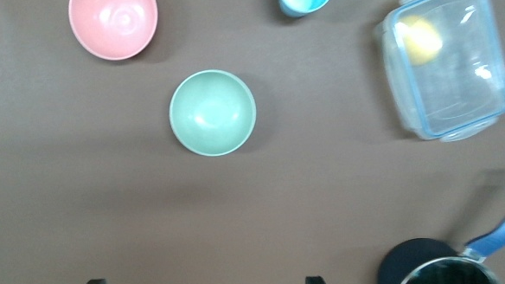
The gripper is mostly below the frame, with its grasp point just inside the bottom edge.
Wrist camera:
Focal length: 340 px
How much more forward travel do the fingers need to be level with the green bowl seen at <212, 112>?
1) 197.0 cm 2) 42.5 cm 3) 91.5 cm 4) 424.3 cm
2
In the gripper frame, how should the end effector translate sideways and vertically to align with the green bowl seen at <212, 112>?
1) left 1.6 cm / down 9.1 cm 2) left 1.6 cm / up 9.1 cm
2
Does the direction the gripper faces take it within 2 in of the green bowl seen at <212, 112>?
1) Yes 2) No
2
